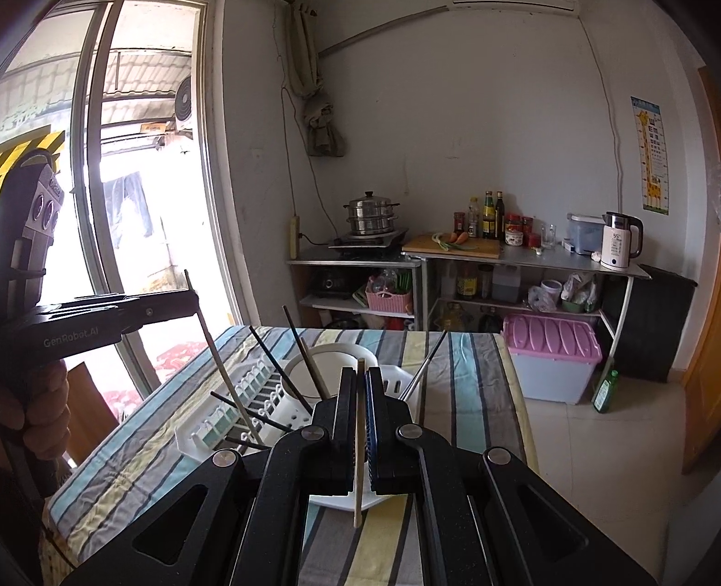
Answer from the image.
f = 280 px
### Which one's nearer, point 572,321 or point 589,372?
point 589,372

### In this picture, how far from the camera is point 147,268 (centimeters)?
around 254 cm

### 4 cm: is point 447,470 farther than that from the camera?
yes

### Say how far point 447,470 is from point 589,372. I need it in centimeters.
around 143 cm

